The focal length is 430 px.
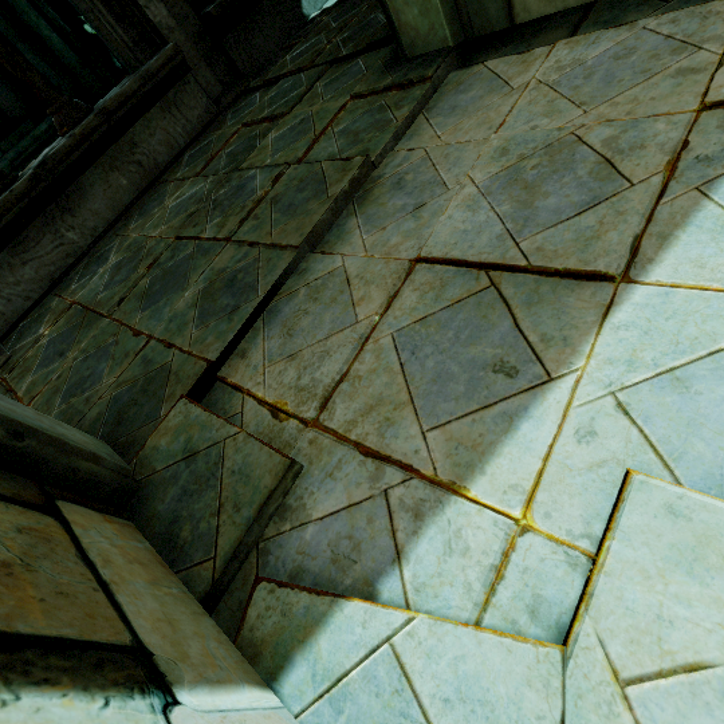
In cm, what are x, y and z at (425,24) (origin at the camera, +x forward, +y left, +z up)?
(297, -45, 232)

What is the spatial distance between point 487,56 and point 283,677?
3.58 m

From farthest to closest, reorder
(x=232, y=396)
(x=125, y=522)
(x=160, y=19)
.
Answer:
(x=160, y=19) → (x=232, y=396) → (x=125, y=522)

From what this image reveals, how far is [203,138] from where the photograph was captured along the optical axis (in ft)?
16.1

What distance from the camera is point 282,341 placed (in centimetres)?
214

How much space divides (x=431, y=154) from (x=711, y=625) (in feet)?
7.96

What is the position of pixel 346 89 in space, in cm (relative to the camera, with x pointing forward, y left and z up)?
(360, 12, 226)

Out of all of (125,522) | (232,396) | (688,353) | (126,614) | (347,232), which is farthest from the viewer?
(347,232)

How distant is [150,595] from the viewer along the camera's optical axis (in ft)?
4.20

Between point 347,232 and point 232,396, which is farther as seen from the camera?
point 347,232

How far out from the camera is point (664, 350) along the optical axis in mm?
1232

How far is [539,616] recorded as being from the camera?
3.35 feet

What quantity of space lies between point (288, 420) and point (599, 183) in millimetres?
1607

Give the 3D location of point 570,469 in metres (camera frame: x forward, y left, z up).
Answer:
(1.18, -0.59, -0.30)

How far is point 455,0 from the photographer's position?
275cm

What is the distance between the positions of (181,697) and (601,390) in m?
1.31

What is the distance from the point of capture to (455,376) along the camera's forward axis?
5.10 feet

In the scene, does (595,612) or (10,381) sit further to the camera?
(10,381)

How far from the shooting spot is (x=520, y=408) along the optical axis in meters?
1.36

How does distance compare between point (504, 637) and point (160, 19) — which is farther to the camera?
point (160, 19)

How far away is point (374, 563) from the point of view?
50.1 inches

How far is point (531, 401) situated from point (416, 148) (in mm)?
1930

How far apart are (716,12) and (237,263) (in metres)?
2.75
